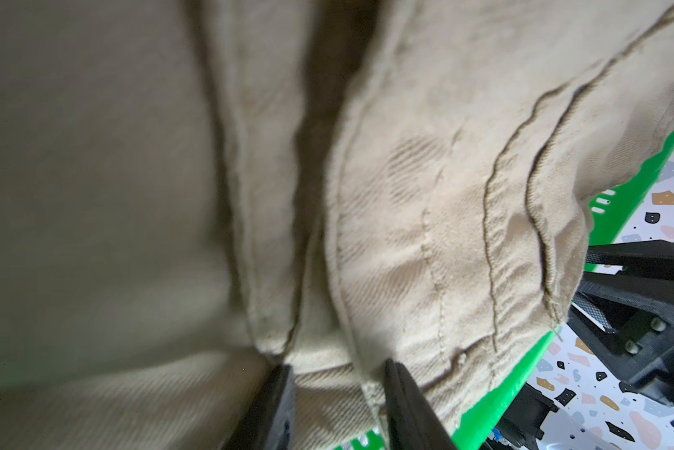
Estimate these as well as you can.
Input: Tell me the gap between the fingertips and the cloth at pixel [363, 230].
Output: Looks like 50 mm.
